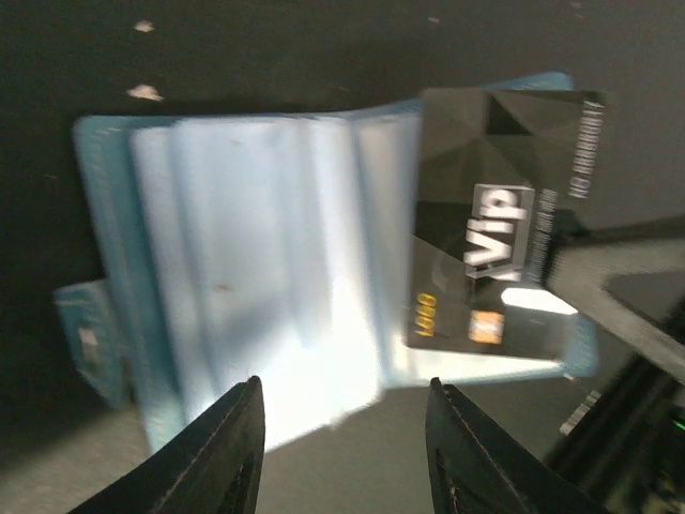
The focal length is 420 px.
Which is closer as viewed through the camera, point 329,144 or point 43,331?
point 43,331

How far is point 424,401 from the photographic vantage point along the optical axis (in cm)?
17.8

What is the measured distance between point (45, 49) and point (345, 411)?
0.140 meters

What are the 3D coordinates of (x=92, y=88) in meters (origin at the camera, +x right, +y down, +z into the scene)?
(-0.065, -0.044, 0.107)

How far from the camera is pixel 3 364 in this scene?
99 mm

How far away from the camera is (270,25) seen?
0.133 meters

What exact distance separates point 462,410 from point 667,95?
0.353 metres

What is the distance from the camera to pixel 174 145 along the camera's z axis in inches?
4.21

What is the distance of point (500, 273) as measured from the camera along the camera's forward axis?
13.5 centimetres

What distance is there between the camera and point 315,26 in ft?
0.467

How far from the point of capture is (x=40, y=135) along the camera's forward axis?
0.101 m

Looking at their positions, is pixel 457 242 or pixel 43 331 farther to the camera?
pixel 457 242

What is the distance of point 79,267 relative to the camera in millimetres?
107

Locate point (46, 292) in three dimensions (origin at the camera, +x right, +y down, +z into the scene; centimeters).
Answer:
(-7.4, 0.8, 10.3)

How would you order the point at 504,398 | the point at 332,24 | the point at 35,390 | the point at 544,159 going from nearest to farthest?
the point at 35,390 → the point at 544,159 → the point at 332,24 → the point at 504,398

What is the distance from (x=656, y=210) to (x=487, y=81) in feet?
0.669

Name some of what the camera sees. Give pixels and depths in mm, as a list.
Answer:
- black card (492, 247): 133 mm
